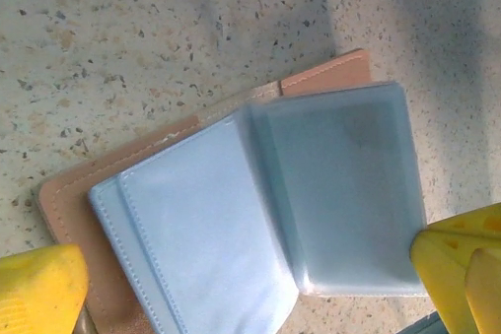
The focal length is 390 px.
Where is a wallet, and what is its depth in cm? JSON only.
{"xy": [292, 197], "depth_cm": 16.4}
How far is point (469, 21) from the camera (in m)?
0.307
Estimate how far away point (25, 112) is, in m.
0.113
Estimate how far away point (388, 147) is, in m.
0.145
